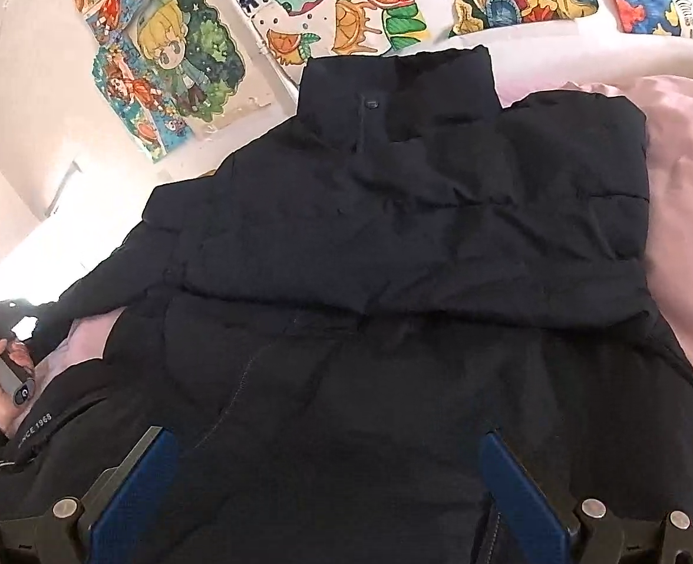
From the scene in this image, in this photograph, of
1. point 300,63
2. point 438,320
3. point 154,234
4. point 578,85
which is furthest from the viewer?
point 300,63

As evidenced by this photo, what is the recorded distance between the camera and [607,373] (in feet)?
0.494

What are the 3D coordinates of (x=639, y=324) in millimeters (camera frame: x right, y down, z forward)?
(166, 17, 153)

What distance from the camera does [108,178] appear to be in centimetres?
105.3

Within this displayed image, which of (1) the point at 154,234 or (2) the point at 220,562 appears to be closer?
(2) the point at 220,562

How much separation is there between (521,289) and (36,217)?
2660 millimetres

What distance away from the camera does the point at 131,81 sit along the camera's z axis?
0.682 m

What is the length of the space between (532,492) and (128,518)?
10.4 centimetres

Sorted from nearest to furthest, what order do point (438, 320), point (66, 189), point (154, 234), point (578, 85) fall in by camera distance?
1. point (438, 320)
2. point (578, 85)
3. point (154, 234)
4. point (66, 189)

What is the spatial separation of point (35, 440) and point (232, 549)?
0.258m

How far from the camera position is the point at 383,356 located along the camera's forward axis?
0.715 ft

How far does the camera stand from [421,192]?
25.8cm

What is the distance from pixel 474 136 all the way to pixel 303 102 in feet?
0.762

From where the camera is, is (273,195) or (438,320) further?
(273,195)

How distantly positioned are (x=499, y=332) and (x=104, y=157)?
4.181 ft

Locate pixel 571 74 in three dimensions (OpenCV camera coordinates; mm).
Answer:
(318, -307, 376)

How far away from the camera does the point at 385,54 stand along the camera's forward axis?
1.566ft

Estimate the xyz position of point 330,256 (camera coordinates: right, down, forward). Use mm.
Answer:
(-11, -18, 251)

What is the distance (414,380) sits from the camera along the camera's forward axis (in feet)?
0.652

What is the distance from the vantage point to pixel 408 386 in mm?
197

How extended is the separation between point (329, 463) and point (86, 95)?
3.837 feet

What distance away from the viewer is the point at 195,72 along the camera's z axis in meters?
0.620

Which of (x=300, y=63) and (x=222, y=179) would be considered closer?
(x=222, y=179)
